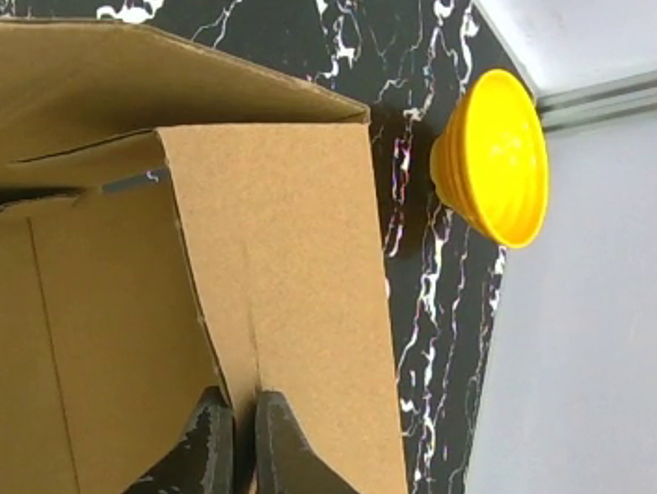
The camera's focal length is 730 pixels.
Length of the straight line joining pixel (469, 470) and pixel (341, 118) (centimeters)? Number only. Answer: 45.6
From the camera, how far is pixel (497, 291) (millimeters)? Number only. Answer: 622
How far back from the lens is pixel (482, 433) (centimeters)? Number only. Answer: 58.3
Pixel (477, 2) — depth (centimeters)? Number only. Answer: 64.0
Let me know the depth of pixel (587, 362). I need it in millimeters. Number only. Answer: 618
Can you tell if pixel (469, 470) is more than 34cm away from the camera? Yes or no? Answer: yes
